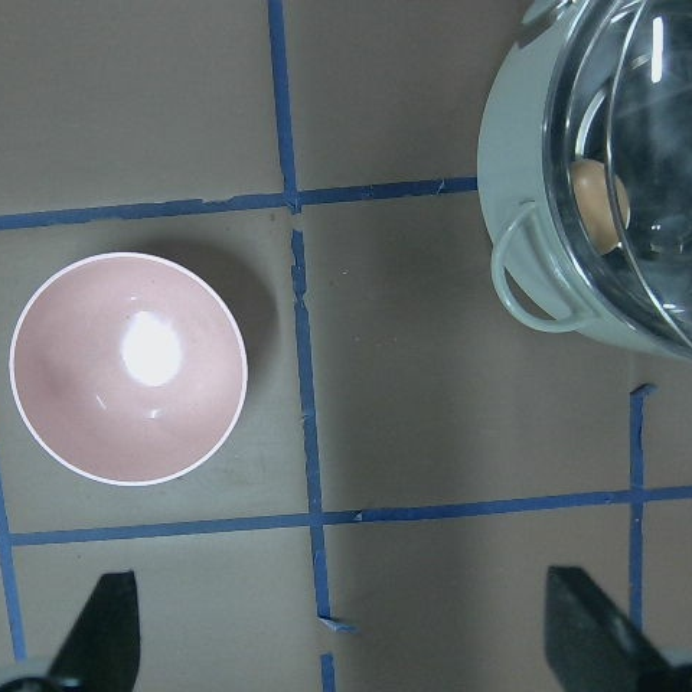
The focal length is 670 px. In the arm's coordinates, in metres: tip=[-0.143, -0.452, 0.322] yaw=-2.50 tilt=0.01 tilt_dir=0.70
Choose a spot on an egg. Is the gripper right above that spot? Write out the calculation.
Egg: pixel (587, 173)
Going straight down, the gripper lands at: (309, 376)
Gap right in the picture: about 0.160 m
Gap up in the picture: about 0.128 m
Picture right, in the arm's axes = (cos(yaw), sin(yaw)) = (cos(-2.50), sin(-2.50)) = (-0.801, -0.598)
Picture up, in the arm's axes = (-sin(yaw), cos(yaw)) = (0.598, -0.801)
Move = gap right * picture right + gap up * picture up = 0.160 * (-0.801, -0.598) + 0.128 * (0.598, -0.801) = (-0.052, -0.198) m
New position = tip + move = (-0.143, -0.452) + (-0.052, -0.198) = (-0.195, -0.650) m
Length of the move = sqrt((-0.052)^2 + (-0.198)^2) = 0.205 m
Lined up (within 0.02 m)? 0.205 >= 0.02, so no
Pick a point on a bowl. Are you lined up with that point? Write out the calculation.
Bowl: pixel (129, 374)
Going straight down, the gripper lands at: (309, 376)
Gap right in the picture: about -0.129 m
Gap up in the picture: about 0.006 m
Picture right, in the arm's axes = (cos(yaw), sin(yaw)) = (cos(-2.50), sin(-2.50)) = (-0.801, -0.598)
Picture up, in the arm's axes = (-sin(yaw), cos(yaw)) = (0.598, -0.801)
Move = gap right * picture right + gap up * picture up = -0.129 * (-0.801, -0.598) + 0.006 * (0.598, -0.801) = (0.107, 0.072) m
New position = tip + move = (-0.143, -0.452) + (0.107, 0.072) = (-0.036, -0.380) m
Length of the move = sqrt(0.107^2 + 0.072^2) = 0.129 m
Lined up (within 0.02 m)? 0.129 >= 0.02, so no
